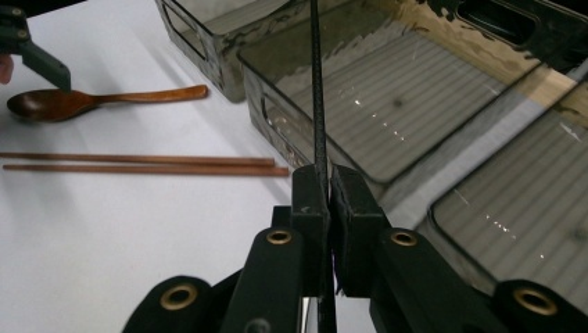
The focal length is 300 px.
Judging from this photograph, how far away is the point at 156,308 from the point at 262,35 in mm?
250

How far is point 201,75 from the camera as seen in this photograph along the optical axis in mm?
330

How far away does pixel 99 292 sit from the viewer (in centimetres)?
20.7

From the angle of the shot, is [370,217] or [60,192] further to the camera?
[60,192]

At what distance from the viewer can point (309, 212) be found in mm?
74

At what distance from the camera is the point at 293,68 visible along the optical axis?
0.285 metres

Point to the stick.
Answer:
(318, 104)

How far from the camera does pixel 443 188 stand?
0.245 meters

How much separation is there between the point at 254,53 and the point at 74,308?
0.732 ft

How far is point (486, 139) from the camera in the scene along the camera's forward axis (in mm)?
270

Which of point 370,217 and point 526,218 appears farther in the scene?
point 526,218

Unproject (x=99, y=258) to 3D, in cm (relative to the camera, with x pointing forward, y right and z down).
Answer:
(22.0, -14.3, 6.8)

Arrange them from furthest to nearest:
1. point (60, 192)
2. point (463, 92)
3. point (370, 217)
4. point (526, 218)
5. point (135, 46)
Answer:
point (135, 46) > point (463, 92) > point (60, 192) > point (526, 218) > point (370, 217)

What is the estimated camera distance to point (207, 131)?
0.286 m

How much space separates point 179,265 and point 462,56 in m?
0.358

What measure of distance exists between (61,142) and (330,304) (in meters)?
0.312

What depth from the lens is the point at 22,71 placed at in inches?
13.22

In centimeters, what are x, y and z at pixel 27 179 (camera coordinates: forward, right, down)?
(25.9, -23.1, 1.1)
